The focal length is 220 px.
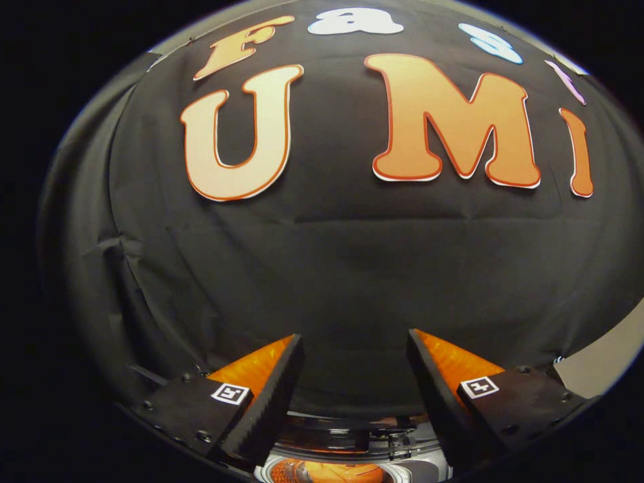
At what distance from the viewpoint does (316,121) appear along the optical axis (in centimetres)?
33.8

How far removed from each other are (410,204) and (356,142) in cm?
16.0

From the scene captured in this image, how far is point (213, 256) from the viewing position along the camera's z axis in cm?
47.8

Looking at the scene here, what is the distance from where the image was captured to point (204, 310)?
560 mm

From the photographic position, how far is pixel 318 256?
0.42 meters

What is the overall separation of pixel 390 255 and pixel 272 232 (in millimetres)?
233

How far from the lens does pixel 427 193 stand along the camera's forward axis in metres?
0.34

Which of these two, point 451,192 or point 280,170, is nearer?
point 451,192

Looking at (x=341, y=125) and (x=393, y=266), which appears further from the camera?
(x=393, y=266)

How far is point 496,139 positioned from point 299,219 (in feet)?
1.44

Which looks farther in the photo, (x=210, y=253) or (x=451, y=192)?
(x=210, y=253)

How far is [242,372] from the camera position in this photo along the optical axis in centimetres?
9.0

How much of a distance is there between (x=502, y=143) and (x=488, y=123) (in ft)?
0.18

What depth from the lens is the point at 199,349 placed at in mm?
577

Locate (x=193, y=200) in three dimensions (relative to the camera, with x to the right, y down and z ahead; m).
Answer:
(-0.314, -0.112, 0.444)

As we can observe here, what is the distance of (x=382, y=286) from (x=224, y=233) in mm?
362

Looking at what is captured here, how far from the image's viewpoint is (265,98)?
335mm

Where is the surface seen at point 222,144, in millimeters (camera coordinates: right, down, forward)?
(-225, -237, 386)

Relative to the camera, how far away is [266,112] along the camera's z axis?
346 mm

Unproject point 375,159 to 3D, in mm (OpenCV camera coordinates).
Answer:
(87, -163, 340)

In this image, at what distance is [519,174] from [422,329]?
0.46m
